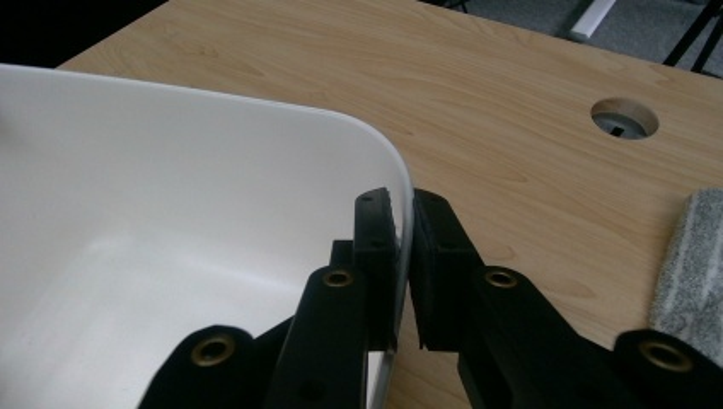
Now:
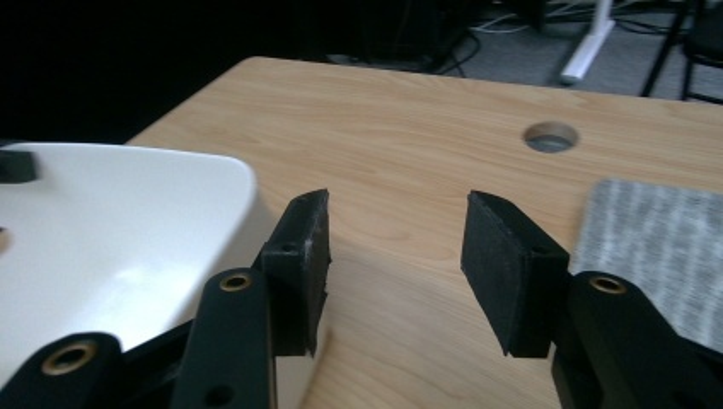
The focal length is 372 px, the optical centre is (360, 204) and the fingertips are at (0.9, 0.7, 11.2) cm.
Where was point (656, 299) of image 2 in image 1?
out of view
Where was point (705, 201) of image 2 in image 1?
out of view
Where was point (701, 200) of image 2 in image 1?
out of view
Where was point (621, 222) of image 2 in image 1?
out of view
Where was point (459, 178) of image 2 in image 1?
[516, 156]
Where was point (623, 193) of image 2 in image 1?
out of view
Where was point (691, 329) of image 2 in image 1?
out of view
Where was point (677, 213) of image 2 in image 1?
out of view
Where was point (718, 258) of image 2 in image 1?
out of view
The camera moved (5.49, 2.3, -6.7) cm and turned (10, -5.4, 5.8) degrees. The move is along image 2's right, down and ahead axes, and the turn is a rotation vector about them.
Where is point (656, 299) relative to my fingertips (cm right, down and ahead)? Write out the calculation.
Match in image 1: out of view, so can't triangulate
Depth by eye: about 21.2 cm
Right of the camera: about 17.1 cm
Down from the camera: about 5.5 cm
From the fingertips = (right, down, depth) - fingertips = (17.1, 5.5, 21.2) - (0.9, 0.7, 11.2) = (16.2, 4.8, 10.0) cm
Would closing now pinch that exact spot? no
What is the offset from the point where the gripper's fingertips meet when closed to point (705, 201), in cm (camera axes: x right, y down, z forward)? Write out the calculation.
Match in image 1: out of view, so can't triangulate
Depth by eye: about 24.3 cm
Right of the camera: about 22.7 cm
Down from the camera: about -0.1 cm
From the fingertips = (right, down, depth) - fingertips = (22.7, -0.1, 24.3) - (0.9, 0.7, 11.2) = (21.8, -0.8, 13.1) cm
Would closing now pinch that exact spot? no
